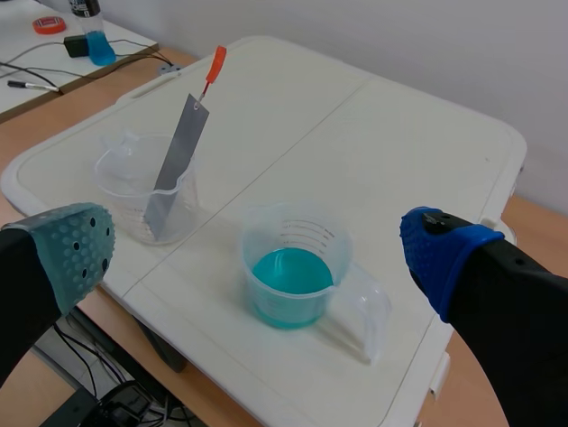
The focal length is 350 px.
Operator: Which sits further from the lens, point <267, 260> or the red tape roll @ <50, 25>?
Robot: red tape roll @ <50, 25>
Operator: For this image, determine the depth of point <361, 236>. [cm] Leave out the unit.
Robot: 40.8
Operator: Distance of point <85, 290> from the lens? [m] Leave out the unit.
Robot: 0.101
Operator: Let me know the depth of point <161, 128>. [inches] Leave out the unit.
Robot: 20.1
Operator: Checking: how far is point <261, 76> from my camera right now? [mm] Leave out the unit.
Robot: 615
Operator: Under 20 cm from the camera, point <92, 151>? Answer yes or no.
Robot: No
